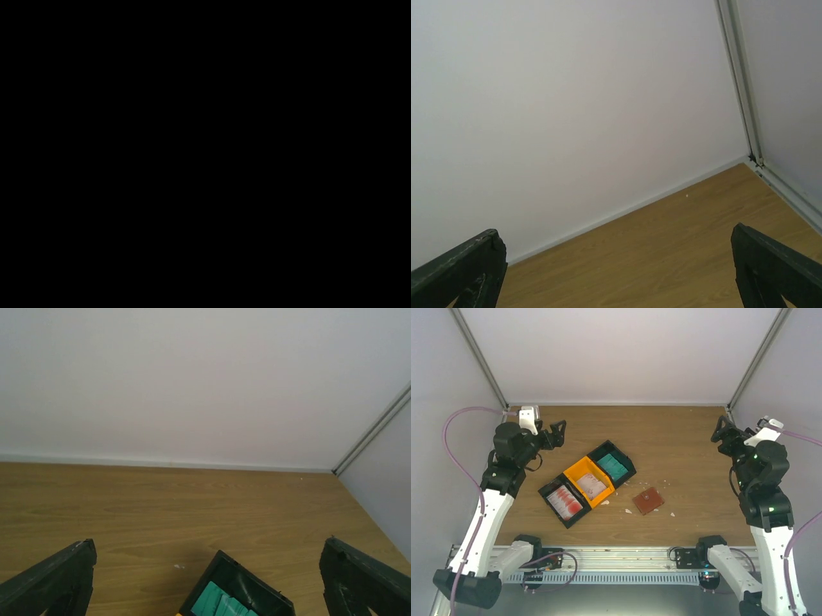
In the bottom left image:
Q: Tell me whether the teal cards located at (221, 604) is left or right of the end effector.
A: right
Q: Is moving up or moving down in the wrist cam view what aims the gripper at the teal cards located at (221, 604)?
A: down
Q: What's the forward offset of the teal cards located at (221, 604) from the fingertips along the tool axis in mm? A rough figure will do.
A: approximately 204 mm
